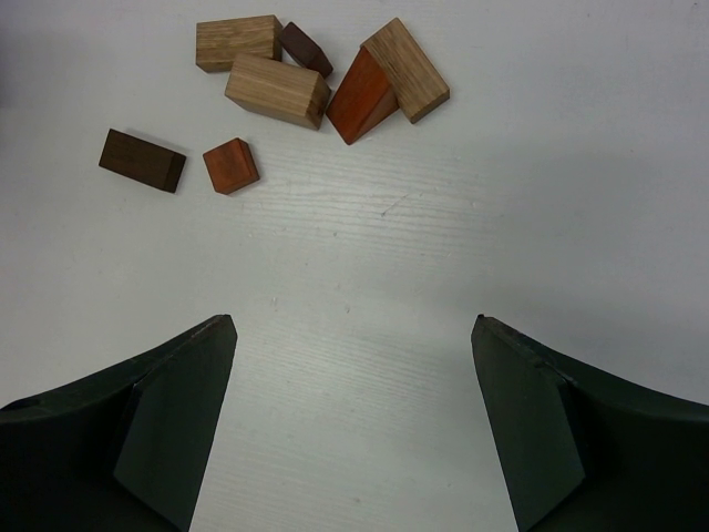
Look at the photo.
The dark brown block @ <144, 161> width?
2.9 centimetres

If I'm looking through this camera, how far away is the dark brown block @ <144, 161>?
31.2 centimetres

